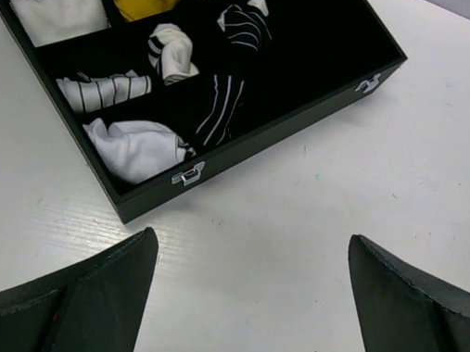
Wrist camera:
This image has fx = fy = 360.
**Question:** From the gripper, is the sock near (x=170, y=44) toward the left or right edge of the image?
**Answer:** left

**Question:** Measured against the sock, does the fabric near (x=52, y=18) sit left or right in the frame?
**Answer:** left

